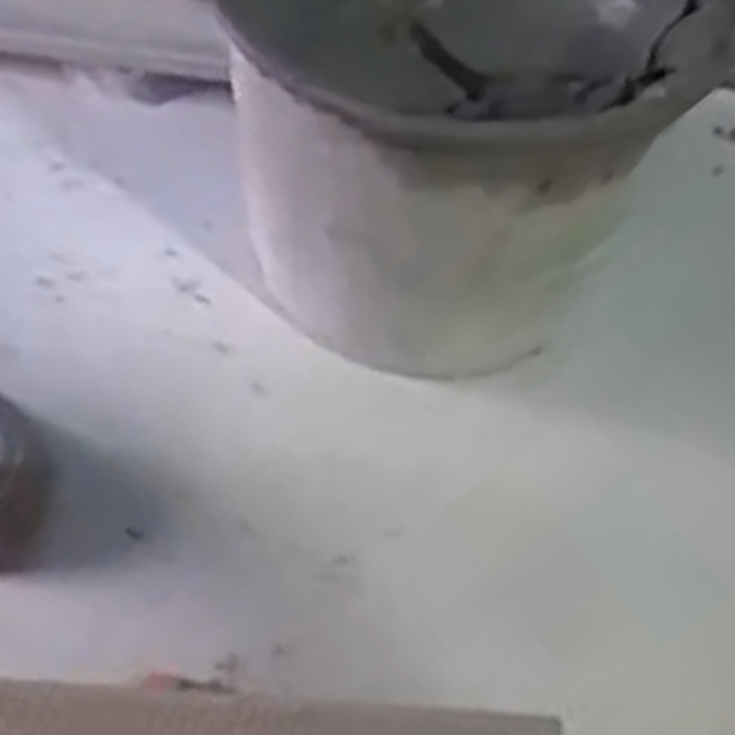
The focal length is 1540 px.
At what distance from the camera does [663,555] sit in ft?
3.132

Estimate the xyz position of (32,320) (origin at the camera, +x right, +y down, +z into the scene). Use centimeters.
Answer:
(-22.1, -3.1, 100.2)

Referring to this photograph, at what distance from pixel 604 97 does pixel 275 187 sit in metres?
0.202

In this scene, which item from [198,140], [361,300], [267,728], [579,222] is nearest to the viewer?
[267,728]

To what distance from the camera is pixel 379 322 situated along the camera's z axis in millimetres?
965

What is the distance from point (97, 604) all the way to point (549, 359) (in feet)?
1.119

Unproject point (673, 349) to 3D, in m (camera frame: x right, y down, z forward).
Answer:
(0.205, -0.012, 1.063)

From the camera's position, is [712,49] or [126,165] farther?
[126,165]

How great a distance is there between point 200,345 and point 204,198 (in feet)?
0.460

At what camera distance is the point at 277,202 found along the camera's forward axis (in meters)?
0.934

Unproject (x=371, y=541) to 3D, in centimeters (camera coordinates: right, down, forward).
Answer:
(0.2, 10.4, 92.9)

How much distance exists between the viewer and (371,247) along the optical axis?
90.8 centimetres

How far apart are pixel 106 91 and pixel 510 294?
40.9 cm

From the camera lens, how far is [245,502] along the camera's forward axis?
0.929 m

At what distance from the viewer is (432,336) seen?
95.6cm

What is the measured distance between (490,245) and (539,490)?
18.8 centimetres

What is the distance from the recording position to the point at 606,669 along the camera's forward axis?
89.4 centimetres

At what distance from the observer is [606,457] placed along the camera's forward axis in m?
1.002

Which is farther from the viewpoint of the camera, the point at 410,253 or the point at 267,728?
the point at 410,253

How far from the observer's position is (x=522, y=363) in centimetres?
102.7

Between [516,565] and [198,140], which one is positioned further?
[198,140]

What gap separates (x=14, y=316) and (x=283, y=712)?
1.713 feet

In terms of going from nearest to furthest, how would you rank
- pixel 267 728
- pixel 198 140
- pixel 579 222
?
pixel 267 728
pixel 579 222
pixel 198 140
